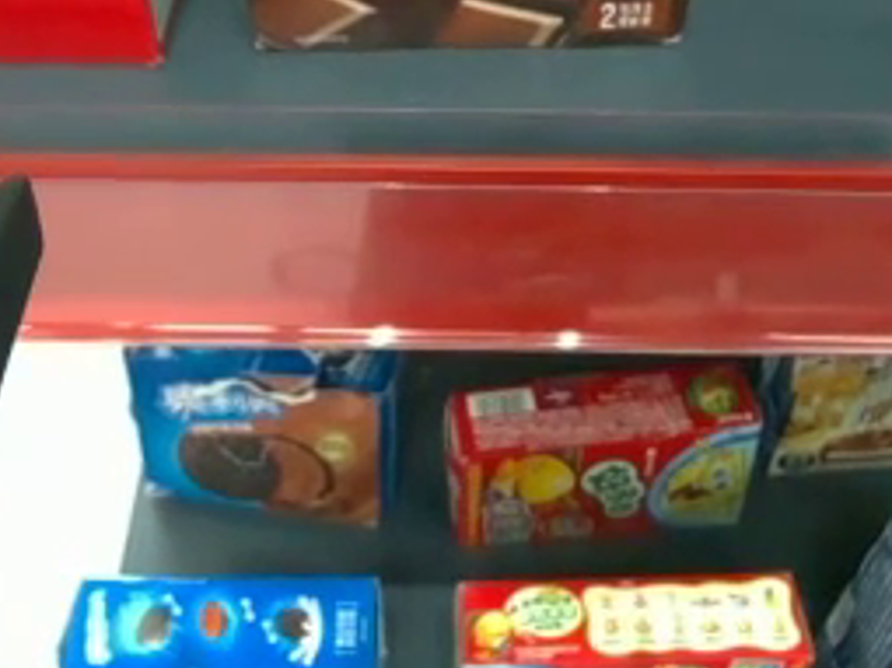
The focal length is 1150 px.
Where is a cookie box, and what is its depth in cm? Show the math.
Location: (624, 659)
Opposite edges: (459, 660), (809, 654)
Apparent span = sqrt((809 - 459)^2 + (660 - 654)^2) = 350 px
Physical span: about 14.7 cm
Depth = focal length * physical span / apparent span = 1150 * 14.7 / 350 = 48.3 cm
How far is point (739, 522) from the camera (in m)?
0.601
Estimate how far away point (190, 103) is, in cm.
23.1
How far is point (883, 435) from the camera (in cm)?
59.4
